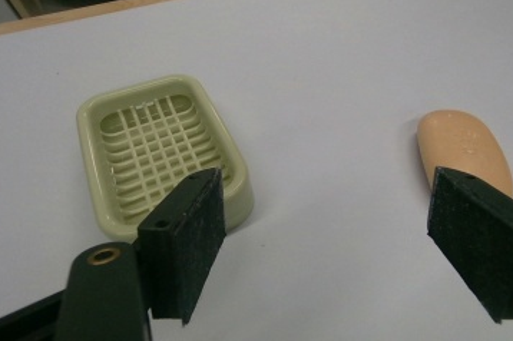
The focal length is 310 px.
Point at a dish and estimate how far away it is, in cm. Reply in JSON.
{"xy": [162, 151], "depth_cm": 21.1}
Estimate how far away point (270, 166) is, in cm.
22.7
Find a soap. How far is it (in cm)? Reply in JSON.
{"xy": [466, 148], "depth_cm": 21.2}
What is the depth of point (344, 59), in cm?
31.1
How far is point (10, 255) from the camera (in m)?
0.180
